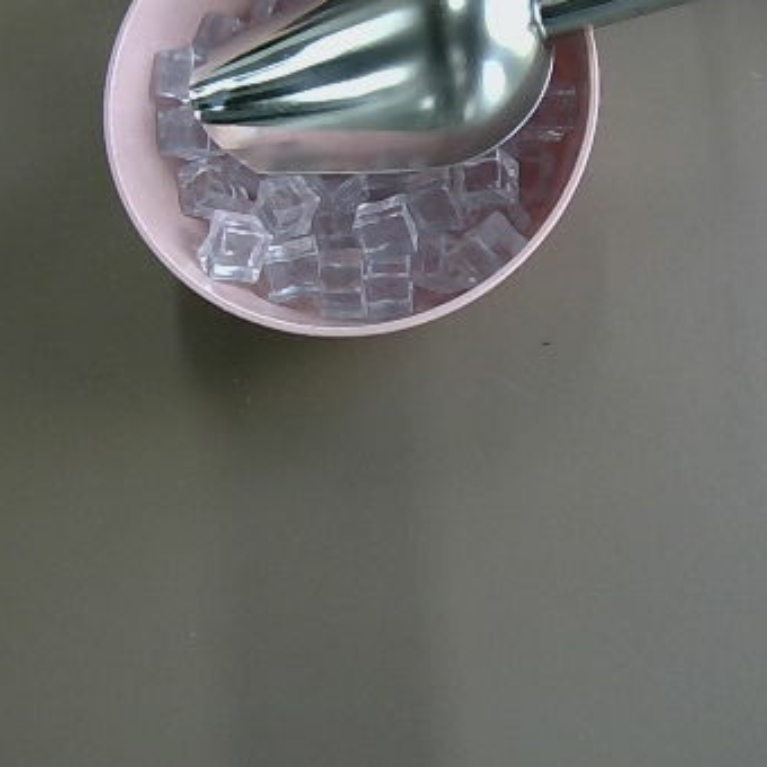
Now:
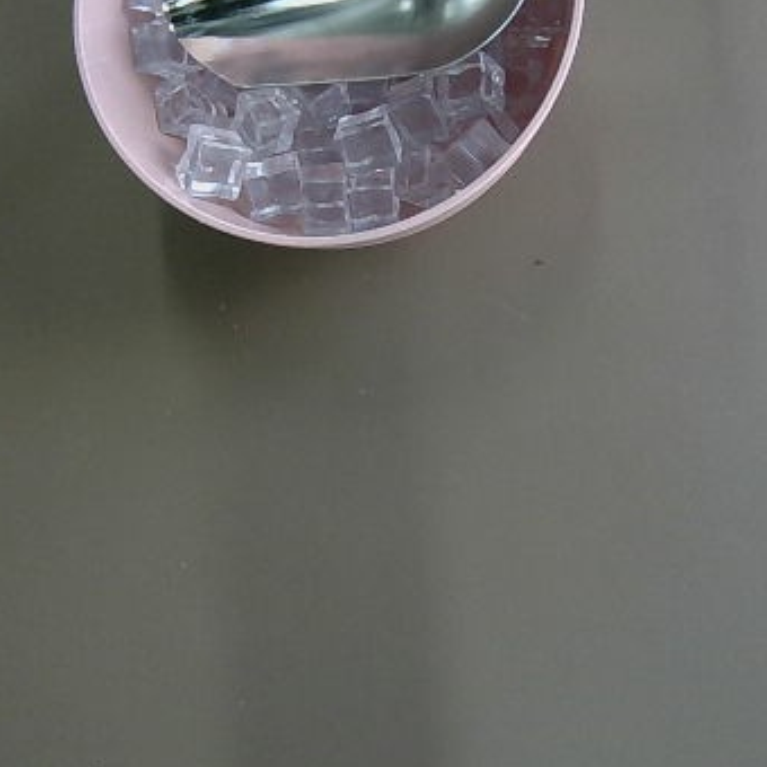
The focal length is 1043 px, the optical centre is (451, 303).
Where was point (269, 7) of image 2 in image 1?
[293, 100]
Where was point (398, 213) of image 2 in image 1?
[412, 298]
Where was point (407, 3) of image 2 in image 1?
[427, 102]
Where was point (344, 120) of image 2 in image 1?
[362, 207]
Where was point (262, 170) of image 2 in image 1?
[282, 253]
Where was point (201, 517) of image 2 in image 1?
[211, 591]
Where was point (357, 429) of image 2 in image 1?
[366, 506]
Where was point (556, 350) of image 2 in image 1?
[563, 432]
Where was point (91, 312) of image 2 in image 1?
[106, 384]
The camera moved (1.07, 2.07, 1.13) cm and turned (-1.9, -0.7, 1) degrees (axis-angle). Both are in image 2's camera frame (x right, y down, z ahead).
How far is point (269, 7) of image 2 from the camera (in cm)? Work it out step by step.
Same point in image 1: (293, 100)
Lens distortion: small
With the camera's turn undone = (293, 100) rotated by (1.9, 0.7, -1) degrees = (301, 67)
Disparity in y = 67 − 7 = 60 px
Pixels from centre = 67 − 303 = -236 px
Depth = (focal length × move down − pixels from centre × move ahead) / disparity = (1043 × 2.07 − (-236) × 1.13) / 60 = (2159.01 − (-266.68)) / 60 = 2425.69 / 60 = 40.4 cm
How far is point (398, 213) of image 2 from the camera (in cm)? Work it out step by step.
Same point in image 1: (412, 298)
Lens distortion: small
With the camera's turn undone = (412, 298) rotated by (1.9, 0.7, -1) degrees = (424, 264)
Disparity in y = 264 − 213 = 51 px
Pixels from centre = 264 − 303 = -39 px
Depth = (focal length × move down − pixels from centre × move ahead) / disparity = (1043 × 2.07 − (-39) × 1.13) / 51 = (2159.01 − (-44.07)) / 51 = 2203.08 / 51 = 43.2 cm
